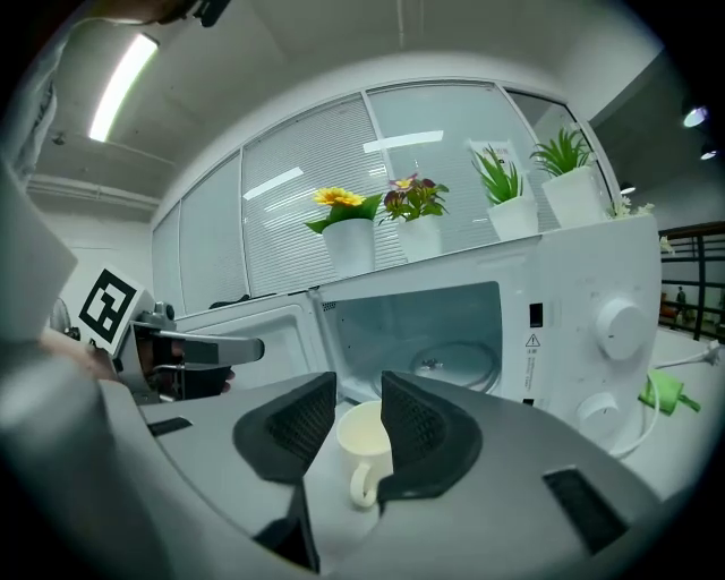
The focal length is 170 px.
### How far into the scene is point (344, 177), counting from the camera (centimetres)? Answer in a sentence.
The camera is separated from point (344, 177) by 93.1 centimeters.

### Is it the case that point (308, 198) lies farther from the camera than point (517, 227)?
yes

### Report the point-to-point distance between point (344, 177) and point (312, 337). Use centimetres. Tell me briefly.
Straight-line distance, point (344, 177) to point (312, 337): 98.5 centimeters.

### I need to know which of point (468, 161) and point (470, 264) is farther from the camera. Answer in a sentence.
Given point (468, 161) and point (470, 264), the farther one from the lens is point (468, 161).

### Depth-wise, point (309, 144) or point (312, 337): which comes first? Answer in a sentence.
Looking at point (309, 144) and point (312, 337), what sits nearer the lens is point (312, 337).

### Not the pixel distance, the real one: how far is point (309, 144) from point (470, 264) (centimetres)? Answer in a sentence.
Taking depth into account, point (309, 144) and point (470, 264) are 136.3 centimeters apart.

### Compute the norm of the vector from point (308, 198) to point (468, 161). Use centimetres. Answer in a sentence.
The Euclidean distance from point (308, 198) to point (468, 161) measures 99.7 centimeters.

